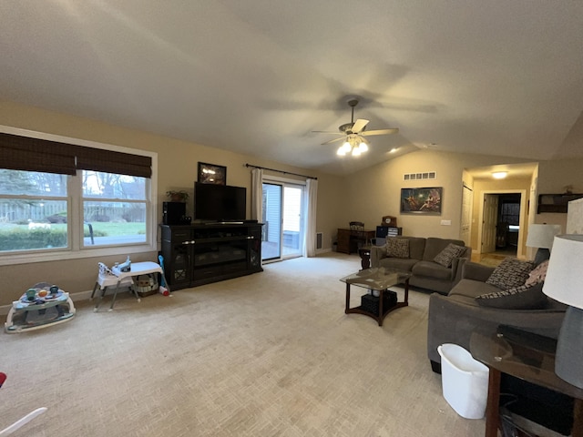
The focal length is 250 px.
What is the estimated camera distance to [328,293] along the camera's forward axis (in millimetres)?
4008

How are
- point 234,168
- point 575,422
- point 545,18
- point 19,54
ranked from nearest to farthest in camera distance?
point 575,422 → point 545,18 → point 19,54 → point 234,168

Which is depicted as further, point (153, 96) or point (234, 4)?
point (153, 96)

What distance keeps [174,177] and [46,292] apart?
7.52ft

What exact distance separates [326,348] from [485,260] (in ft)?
22.3

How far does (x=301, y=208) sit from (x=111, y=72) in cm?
507

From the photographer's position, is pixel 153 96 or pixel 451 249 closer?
pixel 153 96

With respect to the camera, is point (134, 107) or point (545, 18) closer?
point (545, 18)

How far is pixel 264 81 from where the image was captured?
10.2 ft

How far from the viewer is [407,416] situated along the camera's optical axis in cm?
166

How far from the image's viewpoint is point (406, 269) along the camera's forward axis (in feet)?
14.2

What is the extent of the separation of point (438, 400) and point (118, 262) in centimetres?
428

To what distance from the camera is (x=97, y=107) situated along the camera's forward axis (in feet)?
10.6

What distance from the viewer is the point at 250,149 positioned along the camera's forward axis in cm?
521

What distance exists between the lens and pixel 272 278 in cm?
484

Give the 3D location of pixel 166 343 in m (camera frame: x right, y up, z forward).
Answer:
(-1.22, -1.22, 2.47)

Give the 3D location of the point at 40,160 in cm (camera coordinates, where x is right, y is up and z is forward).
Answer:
(-310, 71, 312)

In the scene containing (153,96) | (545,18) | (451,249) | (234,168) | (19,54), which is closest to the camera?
(545,18)

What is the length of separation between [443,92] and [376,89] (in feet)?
2.52

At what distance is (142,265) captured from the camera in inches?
146

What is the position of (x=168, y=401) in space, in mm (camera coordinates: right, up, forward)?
(-853, -1263, 1750)

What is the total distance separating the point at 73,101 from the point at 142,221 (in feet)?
6.11

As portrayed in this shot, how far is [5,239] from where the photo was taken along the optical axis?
3.08 meters
